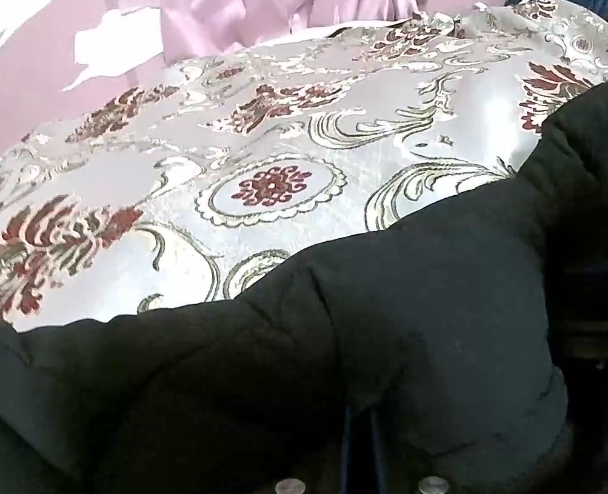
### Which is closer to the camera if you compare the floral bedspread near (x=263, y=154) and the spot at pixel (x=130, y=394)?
the spot at pixel (x=130, y=394)

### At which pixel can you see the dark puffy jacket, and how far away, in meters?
(x=251, y=372), 0.093 meters

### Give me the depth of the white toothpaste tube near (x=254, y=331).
white toothpaste tube not visible

